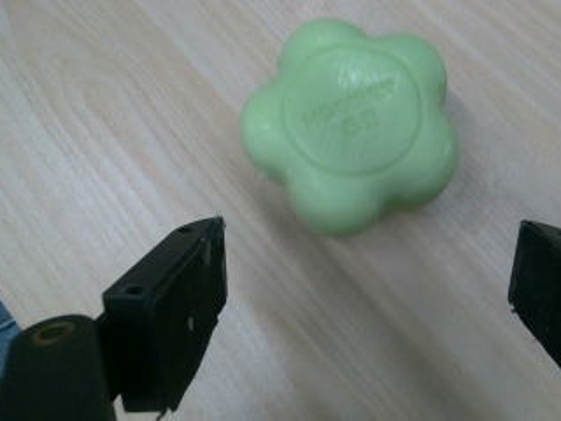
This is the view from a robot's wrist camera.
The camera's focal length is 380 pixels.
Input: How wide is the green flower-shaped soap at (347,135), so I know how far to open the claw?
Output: 0.060 metres.
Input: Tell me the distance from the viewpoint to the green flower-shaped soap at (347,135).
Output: 0.104 metres.
